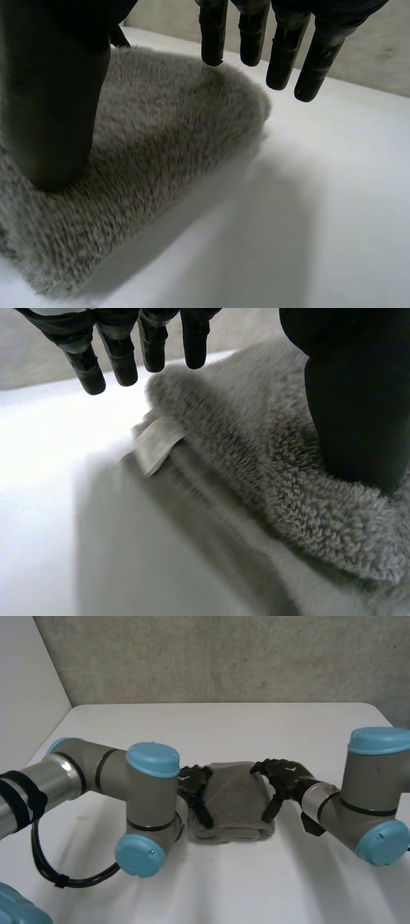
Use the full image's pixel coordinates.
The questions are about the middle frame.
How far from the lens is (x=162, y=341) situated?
0.256 meters

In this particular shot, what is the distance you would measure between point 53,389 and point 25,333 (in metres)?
0.125

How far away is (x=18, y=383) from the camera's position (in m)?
0.523

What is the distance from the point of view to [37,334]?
0.503 m

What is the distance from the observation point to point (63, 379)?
1.830 feet

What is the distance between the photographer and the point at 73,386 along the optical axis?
0.507m

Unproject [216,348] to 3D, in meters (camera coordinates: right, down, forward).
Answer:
(0.029, -0.319, 0.692)

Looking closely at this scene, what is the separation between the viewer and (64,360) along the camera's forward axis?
0.544m

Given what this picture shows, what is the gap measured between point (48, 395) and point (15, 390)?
90mm

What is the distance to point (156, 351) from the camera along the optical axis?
0.262 metres

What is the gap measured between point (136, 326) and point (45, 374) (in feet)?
0.746

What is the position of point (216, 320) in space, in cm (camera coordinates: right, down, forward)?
(2.8, -37.8, 65.7)

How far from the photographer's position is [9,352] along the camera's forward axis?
497mm
